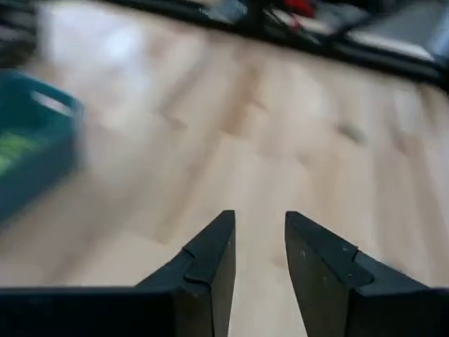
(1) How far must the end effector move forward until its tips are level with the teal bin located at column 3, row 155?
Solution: 6.4 inches
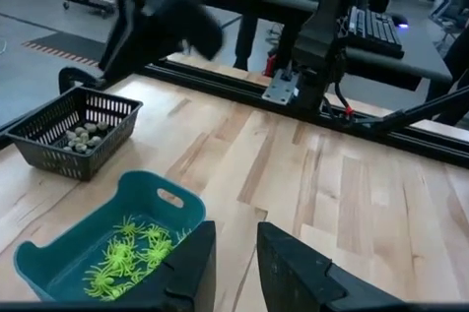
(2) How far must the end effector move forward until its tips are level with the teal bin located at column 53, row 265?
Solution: 5.6 inches
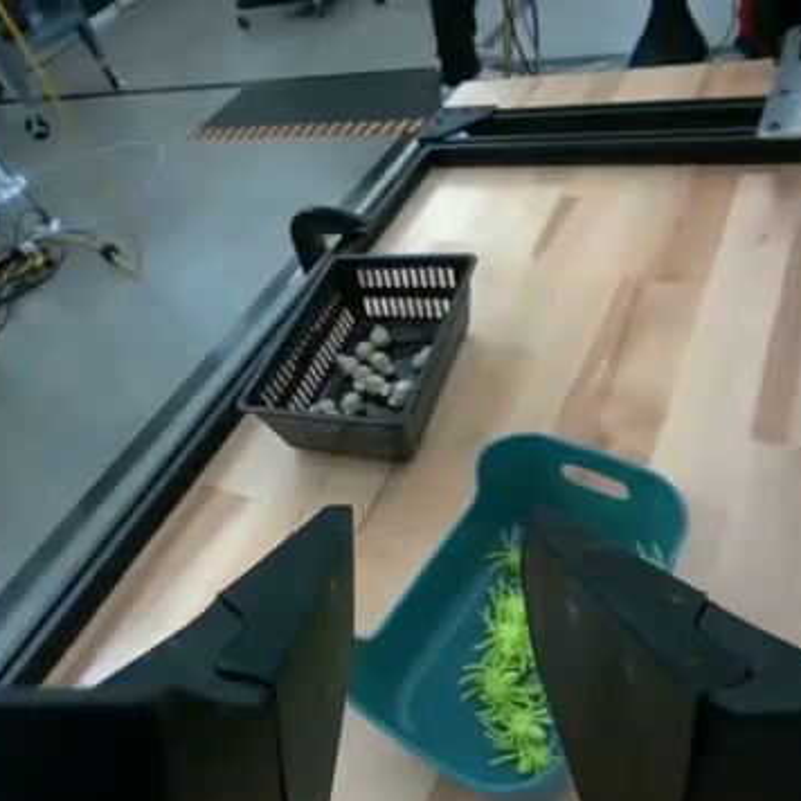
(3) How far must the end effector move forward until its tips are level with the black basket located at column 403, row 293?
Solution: 16.6 inches
